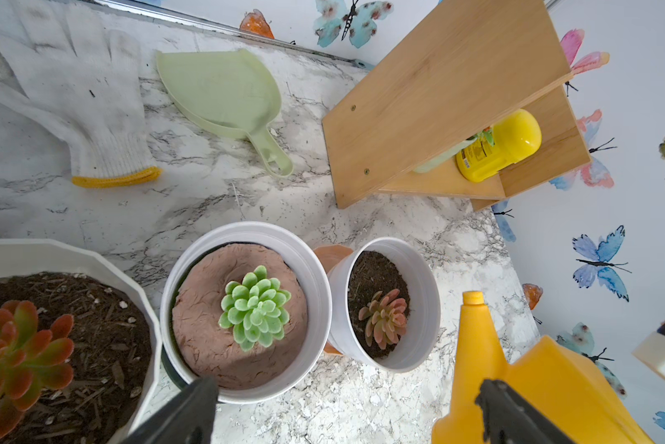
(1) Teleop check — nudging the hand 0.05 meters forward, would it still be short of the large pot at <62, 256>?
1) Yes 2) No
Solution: 1
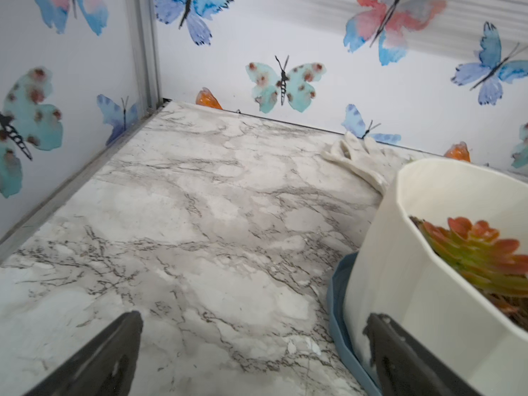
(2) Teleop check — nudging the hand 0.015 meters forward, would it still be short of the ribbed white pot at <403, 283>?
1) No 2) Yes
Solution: 2
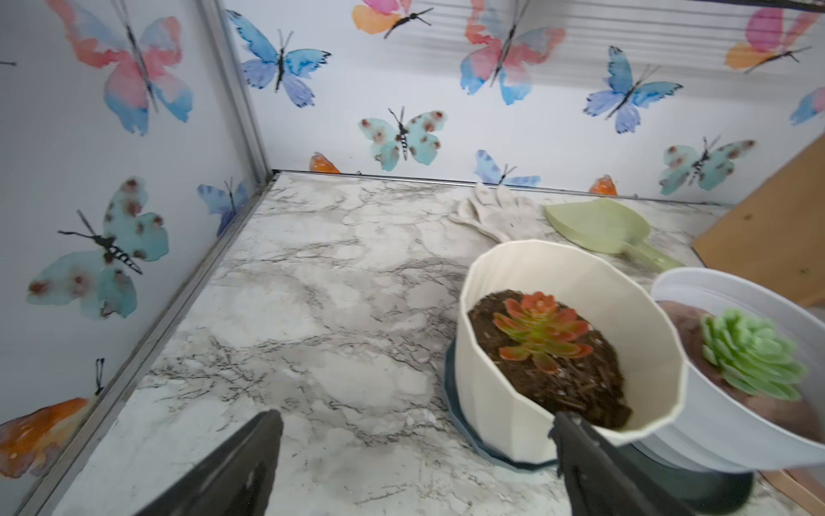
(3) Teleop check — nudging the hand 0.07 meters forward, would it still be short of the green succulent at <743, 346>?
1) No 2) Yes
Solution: 2
